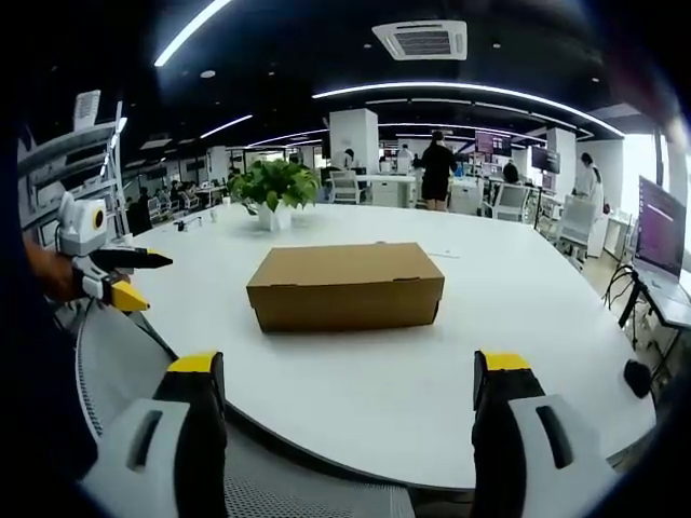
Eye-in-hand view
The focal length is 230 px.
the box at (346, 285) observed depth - 0.3 metres
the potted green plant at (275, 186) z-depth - 0.8 metres
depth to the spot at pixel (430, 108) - 4.8 metres
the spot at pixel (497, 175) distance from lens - 2.8 metres
